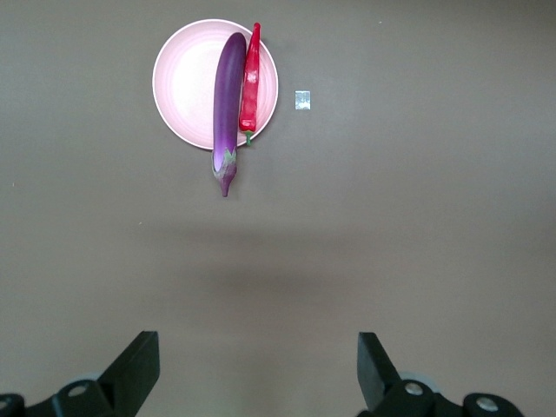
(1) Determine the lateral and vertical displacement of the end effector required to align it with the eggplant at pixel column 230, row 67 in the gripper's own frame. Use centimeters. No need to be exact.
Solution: left: 6 / up: 25
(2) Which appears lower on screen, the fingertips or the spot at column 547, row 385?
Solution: the spot at column 547, row 385
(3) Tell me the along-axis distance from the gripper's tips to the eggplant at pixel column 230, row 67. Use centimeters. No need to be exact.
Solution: 35
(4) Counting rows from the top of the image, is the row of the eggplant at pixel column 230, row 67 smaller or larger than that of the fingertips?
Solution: smaller
